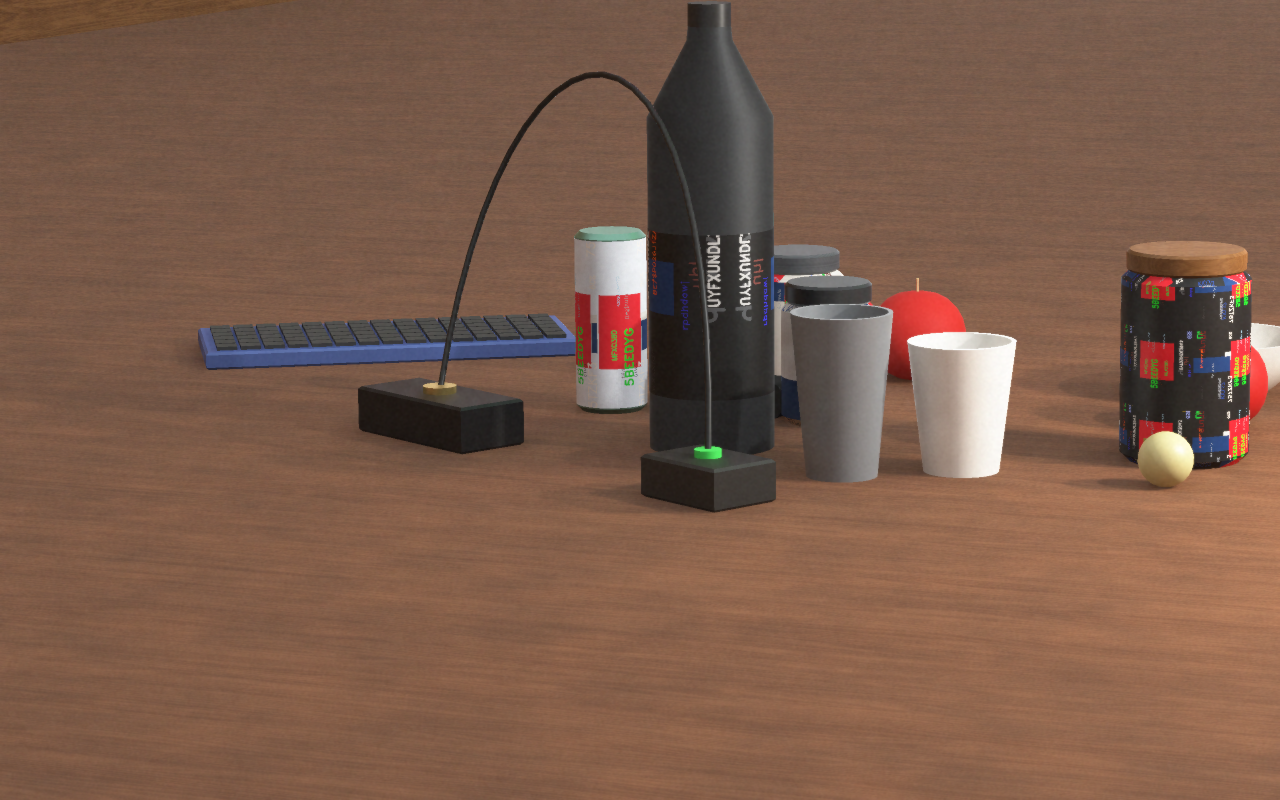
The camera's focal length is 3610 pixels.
Prompt: Which of these two is further from the camera: the keyboard at column 383, row 341, the ball at column 1165, row 459?
Response: keyboard

Prompt: Distance of the cup at column 841, row 387 from the lens? Measure in m. Number only.
Response: 2.40

Prompt: Kindly provide the distance between the keyboard at column 383, row 341 and the cup at column 841, row 387. Measure in m. Number only.
Response: 0.61

Prompt: How far is the spot at pixel column 1188, row 234 from where the picture was taken? Measure in m. Number only.
Response: 3.61

Prompt: What is the depth value of the spot at pixel column 644, row 339? Measure in m. Number only.
Response: 2.67

Prompt: Which object has the greater depth, the spot at pixel column 1262, row 403 or the spot at pixel column 459, row 322?
Response: spot at pixel column 459, row 322

Prompt: I want the one farther from the camera, the spot at pixel column 326, row 216 or the spot at pixel column 758, row 220.
Response: spot at pixel column 326, row 216

